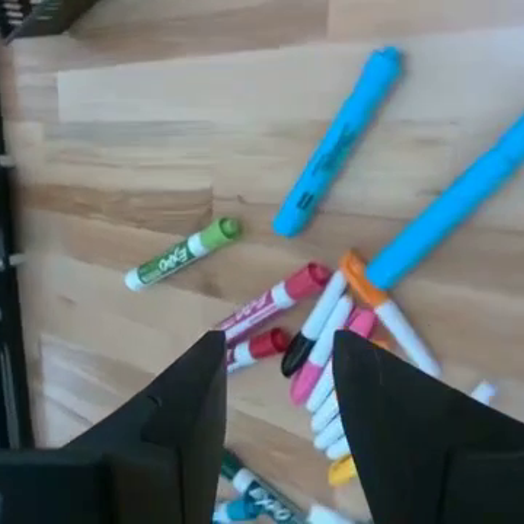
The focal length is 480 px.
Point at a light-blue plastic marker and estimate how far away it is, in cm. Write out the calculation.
Location: (383, 66)
Edges: (283, 235), (395, 48)
Size in the image = sqrt((395 - 283)^2 + (235 - 48)^2) = 218 px
Real size: about 12.0 cm
Distance = focal length * real size / size in the image = 480 * 12.0 / 218 = 26.4 cm
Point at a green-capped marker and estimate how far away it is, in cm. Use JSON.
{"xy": [224, 230], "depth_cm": 32.9}
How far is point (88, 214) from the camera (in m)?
0.438
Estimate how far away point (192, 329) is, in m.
0.385
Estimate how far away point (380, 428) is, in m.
0.079
